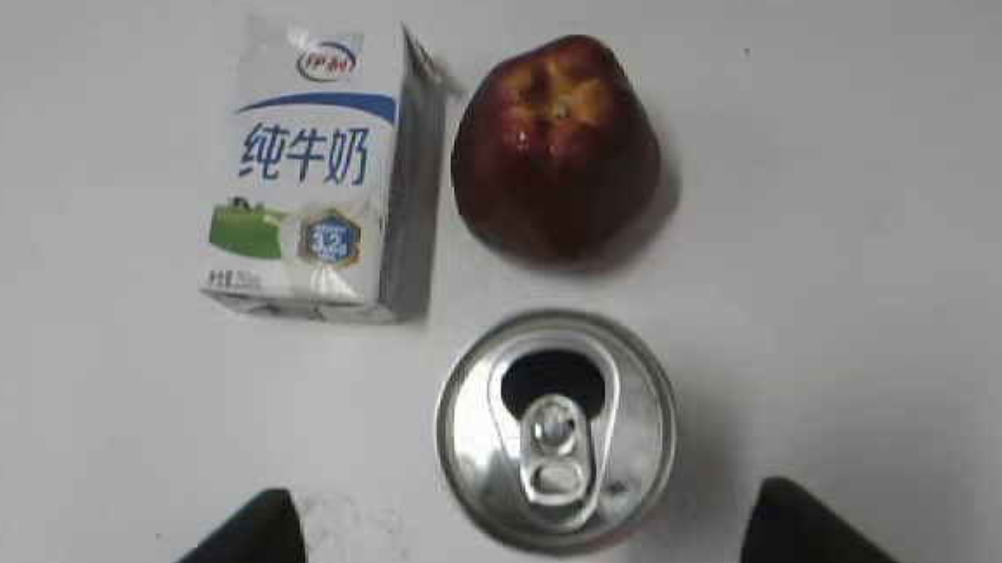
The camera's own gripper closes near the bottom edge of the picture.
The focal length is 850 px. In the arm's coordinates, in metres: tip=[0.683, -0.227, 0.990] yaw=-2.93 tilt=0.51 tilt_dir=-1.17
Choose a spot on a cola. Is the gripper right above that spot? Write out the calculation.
Cola: at (555, 428)
Where the gripper would land: (549, 519)
Error right in the picture ≈ 0.001 m
Error up in the picture ≈ 0.018 m
Picture right, in the arm's axes = (cos(yaw), sin(yaw)) = (cos(-2.93), sin(-2.93)) = (-0.978, -0.210)
Picture up, in the arm's axes = (-sin(yaw), cos(yaw)) = (0.210, -0.978)
Move = error right * picture right + error up * picture up = 0.001 * (-0.978, -0.210) + 0.018 * (0.210, -0.978) = (0.003, -0.018) m
New position = tip + move = (0.683, -0.227) + (0.003, -0.018) = (0.686, -0.245) m
Distance to move = sqrt(0.003^2 + (-0.018)^2) = 0.018 m
Lined up (within 0.02 m)? 0.018 < 0.02, so yes
